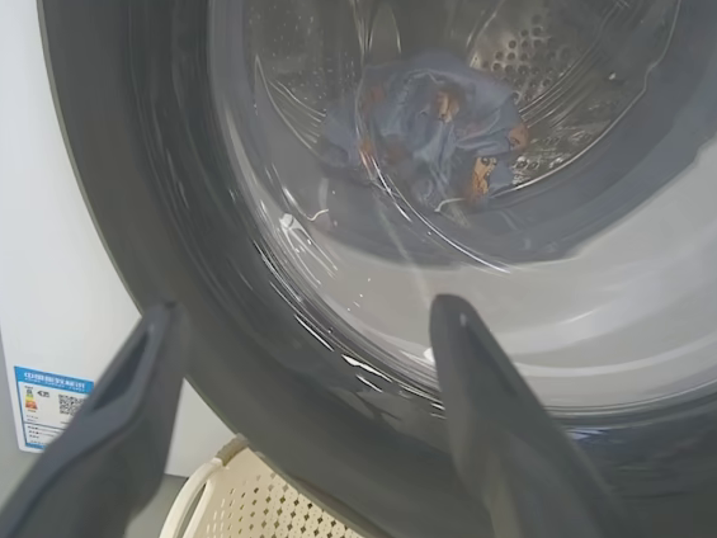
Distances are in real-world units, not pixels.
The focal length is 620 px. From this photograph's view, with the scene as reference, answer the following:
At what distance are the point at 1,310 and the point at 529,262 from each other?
1.289 ft

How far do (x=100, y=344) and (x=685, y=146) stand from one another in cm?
44.1

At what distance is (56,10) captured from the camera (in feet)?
0.985

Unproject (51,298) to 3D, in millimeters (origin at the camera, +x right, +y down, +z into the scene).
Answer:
(-227, 23, 449)

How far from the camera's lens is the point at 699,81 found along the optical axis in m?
0.377

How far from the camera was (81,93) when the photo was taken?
0.325 m

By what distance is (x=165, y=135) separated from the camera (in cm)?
34.5

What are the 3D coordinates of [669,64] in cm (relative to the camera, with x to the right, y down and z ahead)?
(19.9, -13.1, 39.0)

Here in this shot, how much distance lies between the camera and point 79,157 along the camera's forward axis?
0.349 metres

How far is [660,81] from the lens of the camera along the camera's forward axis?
399mm

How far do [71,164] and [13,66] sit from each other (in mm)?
67

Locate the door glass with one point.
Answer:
[434, 131]

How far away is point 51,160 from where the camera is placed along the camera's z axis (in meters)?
0.381

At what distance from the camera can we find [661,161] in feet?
1.348
